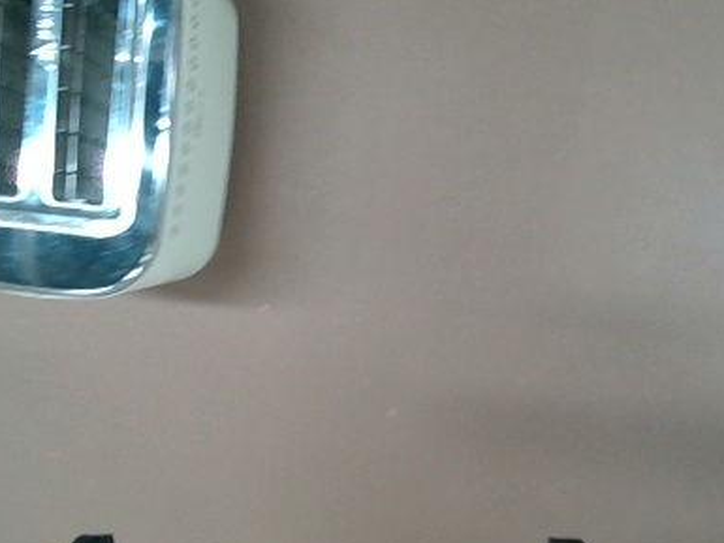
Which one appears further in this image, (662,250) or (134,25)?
(662,250)

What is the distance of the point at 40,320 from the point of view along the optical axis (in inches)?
24.56

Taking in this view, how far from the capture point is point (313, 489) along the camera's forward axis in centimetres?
61.9

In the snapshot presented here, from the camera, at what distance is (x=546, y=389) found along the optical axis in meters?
0.609

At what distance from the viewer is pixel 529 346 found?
60.8 centimetres

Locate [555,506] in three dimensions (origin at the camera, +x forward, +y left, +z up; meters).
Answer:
(0.612, -0.166, -0.202)

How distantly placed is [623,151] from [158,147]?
1.224 feet

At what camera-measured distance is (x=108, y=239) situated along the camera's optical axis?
0.448m

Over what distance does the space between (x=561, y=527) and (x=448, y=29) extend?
1.410 ft

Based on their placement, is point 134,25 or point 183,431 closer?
point 134,25

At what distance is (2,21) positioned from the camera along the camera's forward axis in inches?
18.79

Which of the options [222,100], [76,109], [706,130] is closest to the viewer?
[76,109]

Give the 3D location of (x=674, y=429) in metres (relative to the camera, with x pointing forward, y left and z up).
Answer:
(0.606, -0.265, -0.134)

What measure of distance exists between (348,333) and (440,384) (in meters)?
0.089

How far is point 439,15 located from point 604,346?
1.005 feet

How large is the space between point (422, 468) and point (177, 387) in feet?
0.721

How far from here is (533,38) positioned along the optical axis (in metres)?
0.601

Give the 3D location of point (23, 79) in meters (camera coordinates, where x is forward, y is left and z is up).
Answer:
(0.494, 0.225, 0.127)

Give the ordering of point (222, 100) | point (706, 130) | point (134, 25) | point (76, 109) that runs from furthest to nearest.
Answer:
point (706, 130)
point (222, 100)
point (76, 109)
point (134, 25)

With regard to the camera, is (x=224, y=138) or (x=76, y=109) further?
(x=224, y=138)

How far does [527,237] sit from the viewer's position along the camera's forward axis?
60.6 centimetres

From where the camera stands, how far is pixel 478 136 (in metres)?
0.605

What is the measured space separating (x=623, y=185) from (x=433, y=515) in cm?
32.2
